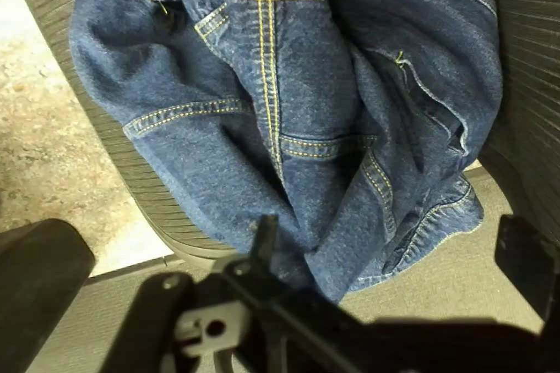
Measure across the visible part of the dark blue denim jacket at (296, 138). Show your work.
Physical span ≈ 29.4 cm
Endpoints: (130, 138), (484, 138)
Span in pixels = 484 − 130 = 354 px
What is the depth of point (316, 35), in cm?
25.1
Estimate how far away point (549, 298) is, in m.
0.124
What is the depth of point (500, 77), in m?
0.339
